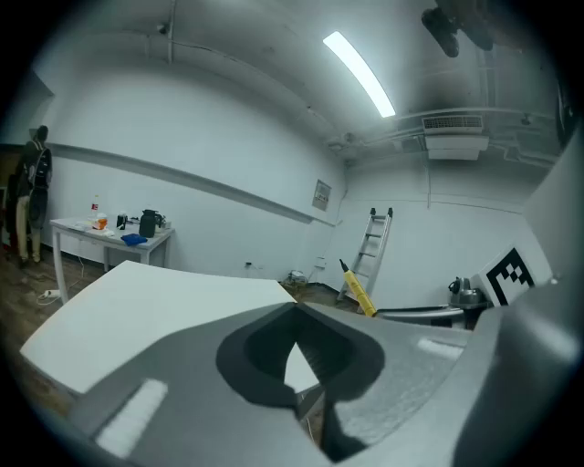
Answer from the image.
Operator: What's the depth of the surface at [370, 240] in this frame?
Robot: 2.40 metres.
Operator: Tell me the distance between the camera and the surface at [218, 274].
Robot: 1.92 metres.
Operator: The surface at [253, 260] nearer to the lens than the surface at [239, 174]? Answer yes or no.
Robot: No.
